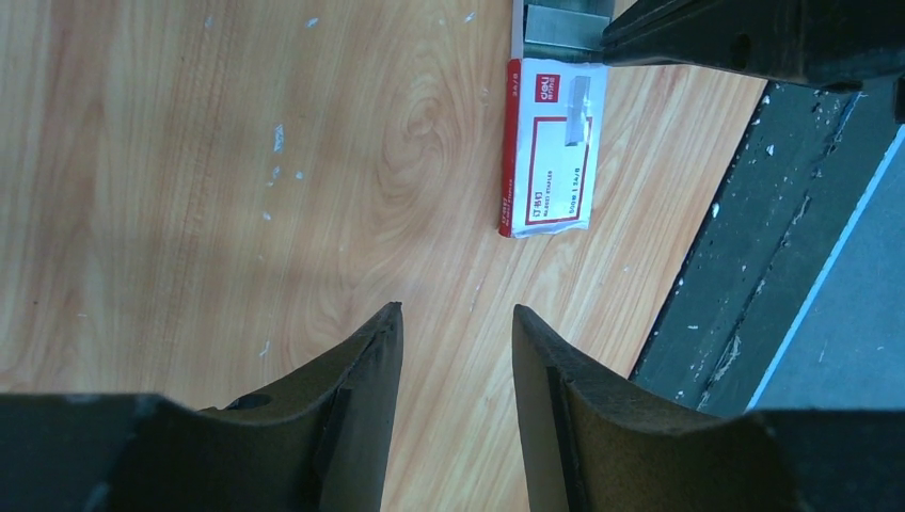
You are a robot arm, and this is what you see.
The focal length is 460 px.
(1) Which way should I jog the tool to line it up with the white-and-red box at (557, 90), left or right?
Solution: right
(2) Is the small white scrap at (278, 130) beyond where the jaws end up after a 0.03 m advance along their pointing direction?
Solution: yes
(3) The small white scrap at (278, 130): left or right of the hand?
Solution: left
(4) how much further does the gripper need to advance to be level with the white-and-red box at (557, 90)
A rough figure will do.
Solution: 0.08 m
